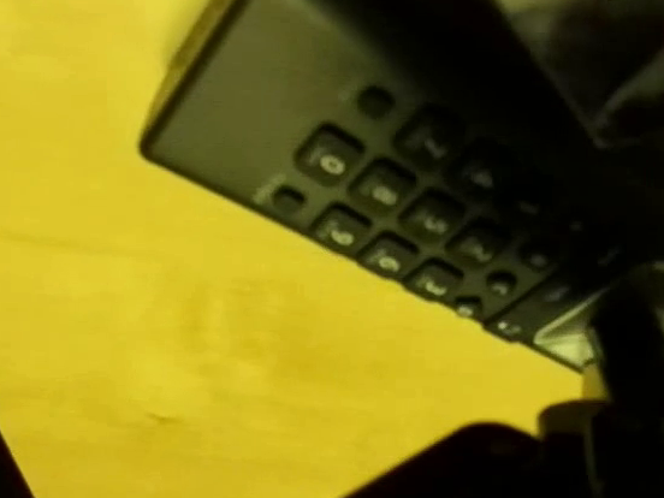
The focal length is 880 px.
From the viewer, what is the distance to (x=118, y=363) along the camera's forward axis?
9.56 inches

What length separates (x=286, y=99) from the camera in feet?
0.46

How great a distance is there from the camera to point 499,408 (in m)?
0.23

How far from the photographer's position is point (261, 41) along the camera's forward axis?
133mm

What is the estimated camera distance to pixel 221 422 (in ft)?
0.85

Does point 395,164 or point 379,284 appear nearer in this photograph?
point 395,164

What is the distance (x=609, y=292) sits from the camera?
16.2 centimetres

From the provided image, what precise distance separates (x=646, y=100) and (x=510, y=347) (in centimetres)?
10.4

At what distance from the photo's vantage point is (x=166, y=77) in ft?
0.55

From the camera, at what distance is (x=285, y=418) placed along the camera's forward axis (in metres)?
0.25

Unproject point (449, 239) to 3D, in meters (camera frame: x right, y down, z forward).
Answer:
(0.021, -0.002, 0.158)

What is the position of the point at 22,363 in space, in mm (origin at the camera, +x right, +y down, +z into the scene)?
(-81, 31, 248)

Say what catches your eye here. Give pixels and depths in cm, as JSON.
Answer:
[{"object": "remote", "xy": [405, 207], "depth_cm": 15.3}]

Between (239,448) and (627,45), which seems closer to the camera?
(627,45)

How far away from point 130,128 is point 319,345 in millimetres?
75

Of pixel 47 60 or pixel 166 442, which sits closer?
pixel 47 60

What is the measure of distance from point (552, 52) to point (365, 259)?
0.06 metres

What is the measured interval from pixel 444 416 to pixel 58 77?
0.432ft
